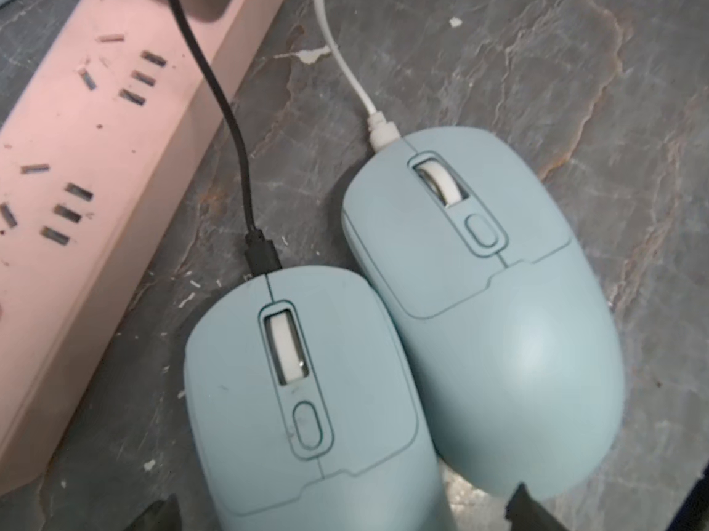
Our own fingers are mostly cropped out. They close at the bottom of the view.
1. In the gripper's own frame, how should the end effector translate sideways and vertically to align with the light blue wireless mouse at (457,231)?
Right by 0.031 m and up by 0.049 m.
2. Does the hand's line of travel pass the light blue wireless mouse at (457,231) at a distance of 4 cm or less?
No.
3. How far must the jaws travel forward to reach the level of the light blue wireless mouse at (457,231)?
0.044 m.
